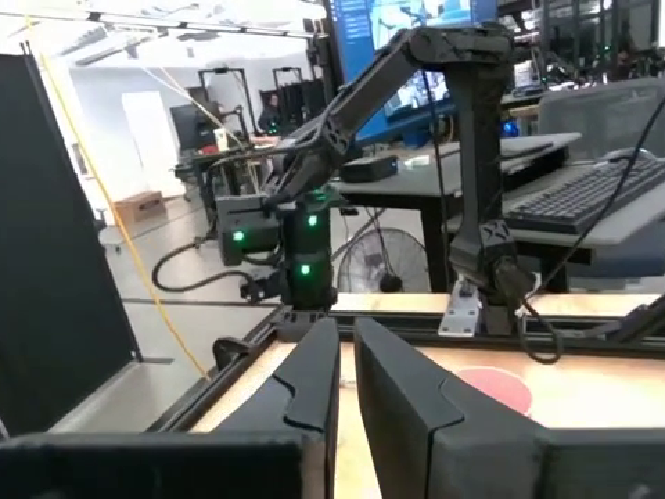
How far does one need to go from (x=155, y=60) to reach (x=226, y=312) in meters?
2.948

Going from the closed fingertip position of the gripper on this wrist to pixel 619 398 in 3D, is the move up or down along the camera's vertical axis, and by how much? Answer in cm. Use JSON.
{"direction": "down", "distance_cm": 14.5}

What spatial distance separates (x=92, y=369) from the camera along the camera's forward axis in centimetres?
235.7

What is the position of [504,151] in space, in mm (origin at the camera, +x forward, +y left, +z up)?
(1187, -440, 251)

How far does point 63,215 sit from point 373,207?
1.809 metres

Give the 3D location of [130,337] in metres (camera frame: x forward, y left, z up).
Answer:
(2.672, 1.248, -0.544)

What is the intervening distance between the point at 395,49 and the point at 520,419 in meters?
0.500

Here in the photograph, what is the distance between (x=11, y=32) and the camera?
3.228 meters

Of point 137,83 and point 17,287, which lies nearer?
point 17,287

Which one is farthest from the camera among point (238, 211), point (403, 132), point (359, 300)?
point (403, 132)

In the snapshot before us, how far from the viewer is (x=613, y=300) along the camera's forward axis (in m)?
0.684

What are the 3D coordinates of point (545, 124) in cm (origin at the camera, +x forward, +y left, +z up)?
(197.8, -90.1, 53.4)

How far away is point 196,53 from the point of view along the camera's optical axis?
4655 mm

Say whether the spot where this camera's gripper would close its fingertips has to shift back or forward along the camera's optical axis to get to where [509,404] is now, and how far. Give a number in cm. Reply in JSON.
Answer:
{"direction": "forward", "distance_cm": 29.2}

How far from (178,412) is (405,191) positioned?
2.394 ft

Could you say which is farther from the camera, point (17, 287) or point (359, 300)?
point (17, 287)

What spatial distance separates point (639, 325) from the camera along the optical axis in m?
0.568

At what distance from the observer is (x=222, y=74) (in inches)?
185.52

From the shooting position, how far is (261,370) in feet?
2.293

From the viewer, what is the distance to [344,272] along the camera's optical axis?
241.3cm

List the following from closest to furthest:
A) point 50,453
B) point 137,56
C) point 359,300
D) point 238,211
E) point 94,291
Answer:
1. point 50,453
2. point 238,211
3. point 359,300
4. point 94,291
5. point 137,56

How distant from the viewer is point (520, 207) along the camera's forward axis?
3.005 ft

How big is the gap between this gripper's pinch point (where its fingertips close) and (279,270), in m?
0.427

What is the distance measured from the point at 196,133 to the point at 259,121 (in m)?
0.735

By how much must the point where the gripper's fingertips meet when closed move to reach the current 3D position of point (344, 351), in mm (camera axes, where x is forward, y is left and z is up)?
(604, -15, -142)

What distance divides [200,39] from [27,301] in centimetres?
362.2

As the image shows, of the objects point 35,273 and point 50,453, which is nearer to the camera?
point 50,453
